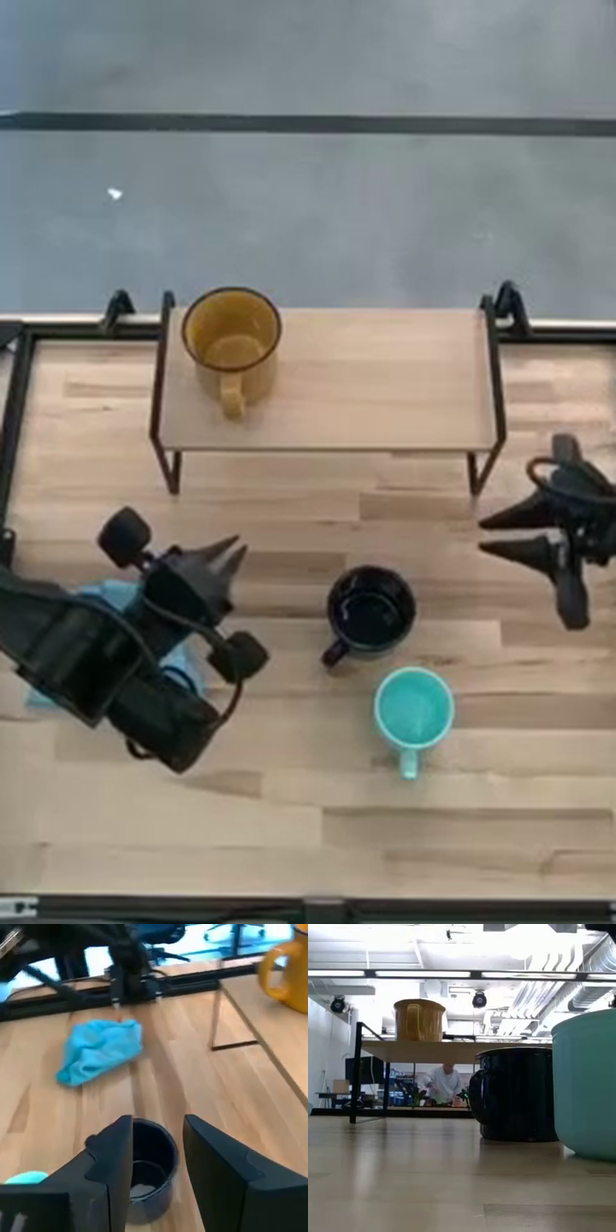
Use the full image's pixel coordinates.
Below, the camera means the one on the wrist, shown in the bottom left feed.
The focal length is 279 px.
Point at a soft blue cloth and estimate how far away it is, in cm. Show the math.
Position in the image: (100, 1050)
Edges: (63, 1062), (140, 1024)
Apparent size = sqrt((140 - 63)^2 + (1062 - 1024)^2) = 86 px
True size: about 17.7 cm
Depth = focal length * true size / apparent size = 279 * 17.7 / 86 = 57.4 cm
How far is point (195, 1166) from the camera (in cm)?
9.0
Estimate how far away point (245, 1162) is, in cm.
6.8
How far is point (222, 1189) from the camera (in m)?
0.070
